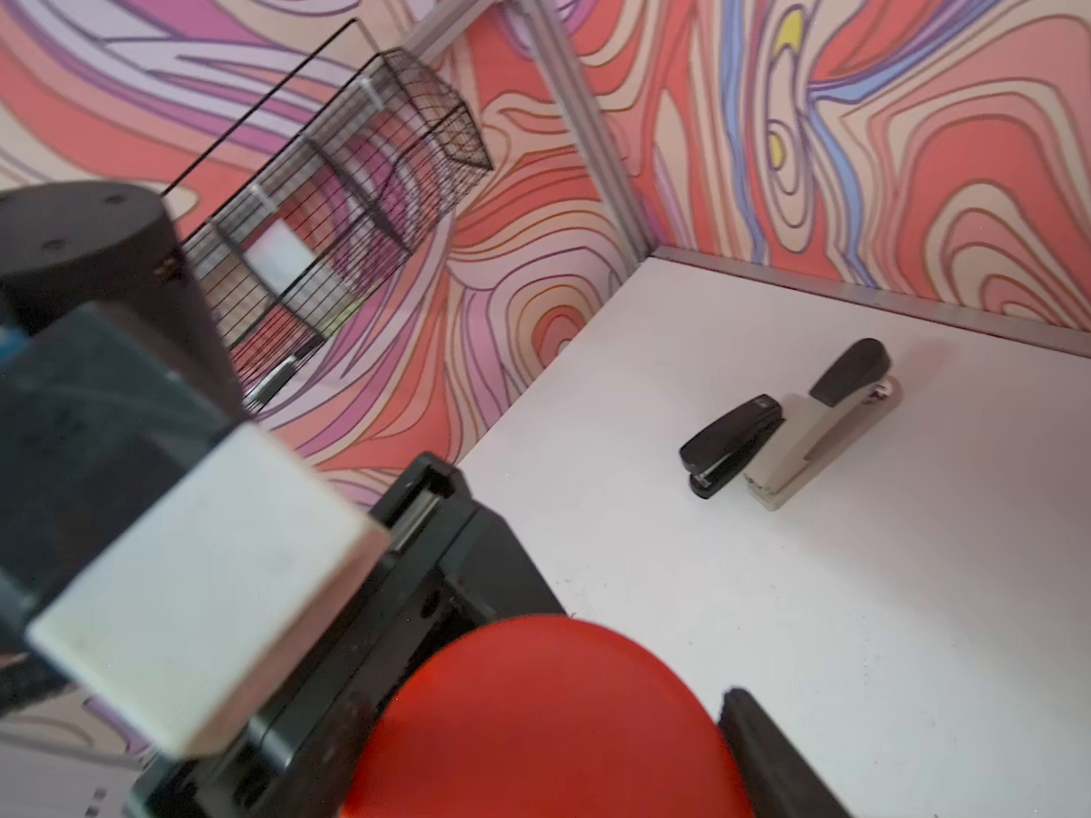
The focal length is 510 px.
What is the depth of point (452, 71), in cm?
61.2
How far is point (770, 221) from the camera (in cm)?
59.7
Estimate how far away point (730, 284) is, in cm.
64.6
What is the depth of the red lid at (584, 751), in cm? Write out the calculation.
True size: about 5.5 cm
Edge pixels: (365, 751), (728, 751)
Apparent size = 728 - 365 = 363 px
Depth = focal length * true size / apparent size = 510 * 5.5 / 363 = 7.7 cm
